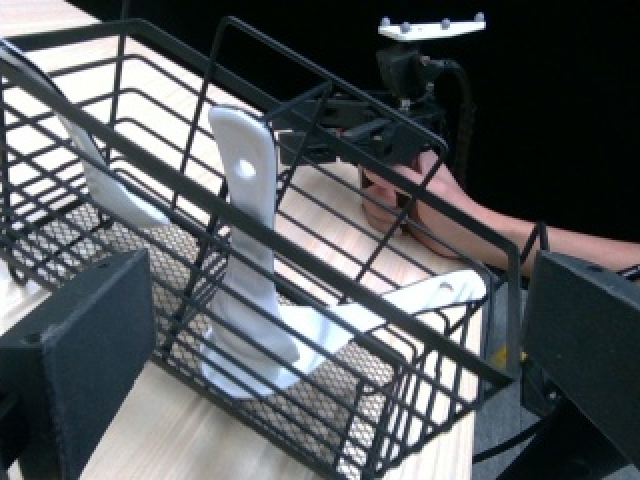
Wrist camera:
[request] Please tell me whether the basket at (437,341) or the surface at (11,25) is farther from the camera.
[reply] the surface at (11,25)
